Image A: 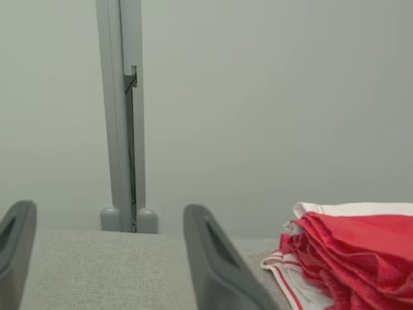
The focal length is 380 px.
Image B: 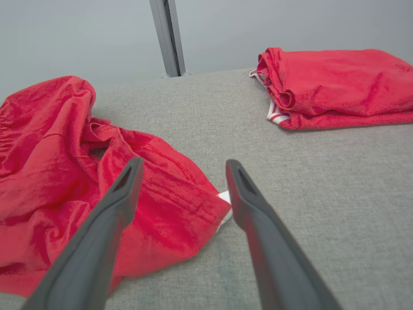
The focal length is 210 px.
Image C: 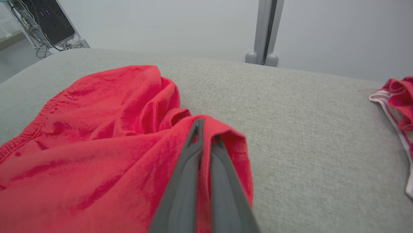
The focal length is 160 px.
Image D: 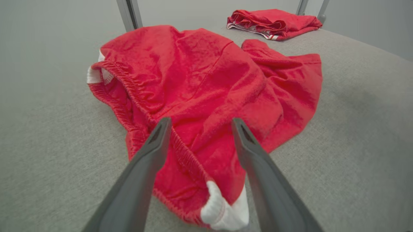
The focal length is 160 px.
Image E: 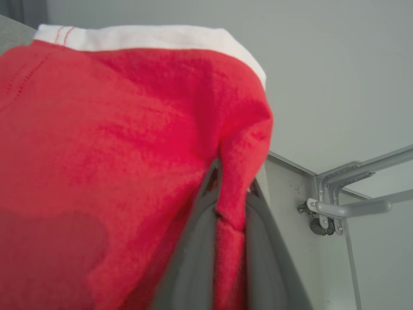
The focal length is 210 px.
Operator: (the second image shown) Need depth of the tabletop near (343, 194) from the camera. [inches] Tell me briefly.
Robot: Maybe 7.0 in.
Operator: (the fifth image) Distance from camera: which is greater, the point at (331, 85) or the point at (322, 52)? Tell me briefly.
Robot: I'd go with the point at (331, 85).
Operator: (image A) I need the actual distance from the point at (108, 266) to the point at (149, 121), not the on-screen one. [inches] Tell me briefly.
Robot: Best guess: 13.6 in.
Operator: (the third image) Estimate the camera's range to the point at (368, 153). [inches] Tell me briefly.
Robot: The point at (368, 153) sits about 5.9 in away.
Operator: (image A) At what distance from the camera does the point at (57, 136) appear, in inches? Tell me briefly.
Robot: The point at (57, 136) sits about 25.4 in away.
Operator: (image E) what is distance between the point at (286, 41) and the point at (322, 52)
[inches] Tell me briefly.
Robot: I get 3.5 in.
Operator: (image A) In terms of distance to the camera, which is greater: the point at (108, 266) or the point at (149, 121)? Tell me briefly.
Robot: The point at (149, 121) is the more distant one.
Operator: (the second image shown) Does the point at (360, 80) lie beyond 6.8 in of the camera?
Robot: yep
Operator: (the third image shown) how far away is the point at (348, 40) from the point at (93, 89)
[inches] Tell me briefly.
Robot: 24.0 in
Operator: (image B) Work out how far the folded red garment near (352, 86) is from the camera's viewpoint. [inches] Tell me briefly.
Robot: The depth is 9.7 in.
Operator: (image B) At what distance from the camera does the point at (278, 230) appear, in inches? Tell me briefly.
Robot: Somewhere near 2.8 in.
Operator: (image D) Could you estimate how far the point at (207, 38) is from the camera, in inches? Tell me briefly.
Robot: Around 8.2 in.
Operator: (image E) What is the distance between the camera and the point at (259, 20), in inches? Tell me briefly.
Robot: The point at (259, 20) sits about 15.7 in away.
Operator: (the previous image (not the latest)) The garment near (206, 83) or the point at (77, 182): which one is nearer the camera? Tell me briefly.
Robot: The point at (77, 182) is the nearer one.
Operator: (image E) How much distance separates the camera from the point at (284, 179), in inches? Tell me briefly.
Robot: About 28.9 in.
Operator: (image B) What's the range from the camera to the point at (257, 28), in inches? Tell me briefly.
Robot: Its depth is about 22.9 in.
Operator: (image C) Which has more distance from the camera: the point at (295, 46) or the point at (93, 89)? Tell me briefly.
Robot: Looks like the point at (295, 46).
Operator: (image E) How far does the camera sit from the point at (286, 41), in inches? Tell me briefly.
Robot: 16.8 in or so.
